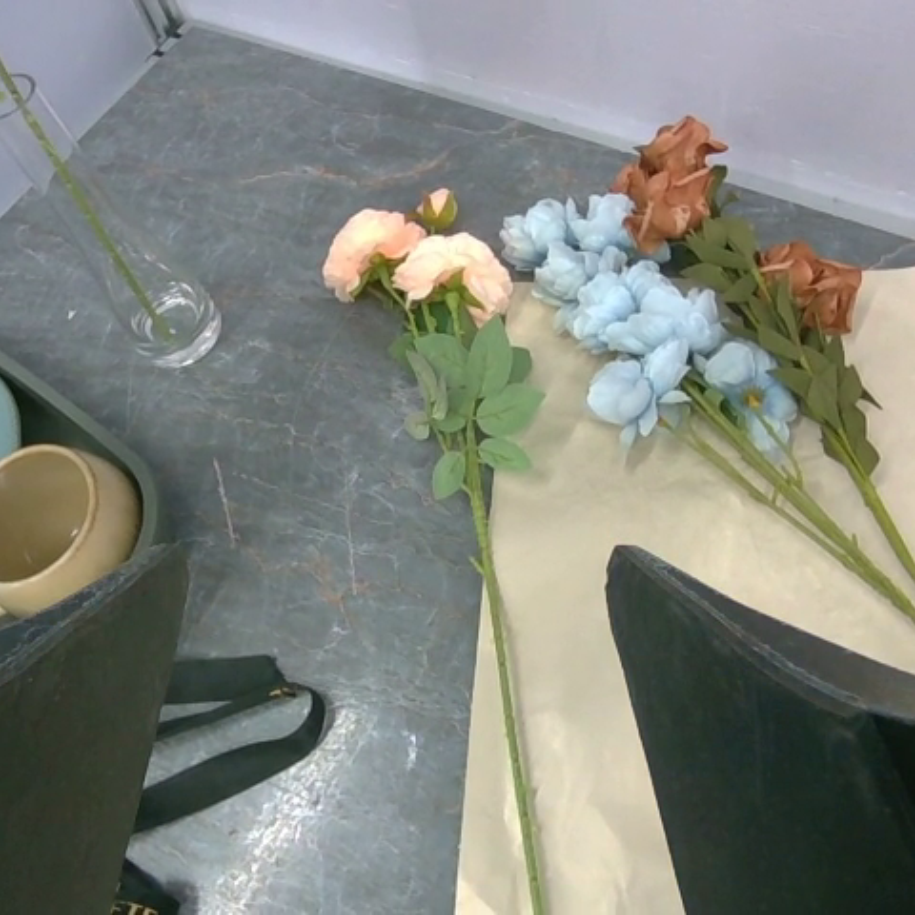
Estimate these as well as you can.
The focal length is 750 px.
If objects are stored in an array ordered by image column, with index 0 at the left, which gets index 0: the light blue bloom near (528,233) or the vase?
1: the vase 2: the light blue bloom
1
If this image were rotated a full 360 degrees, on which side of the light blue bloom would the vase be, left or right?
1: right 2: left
2
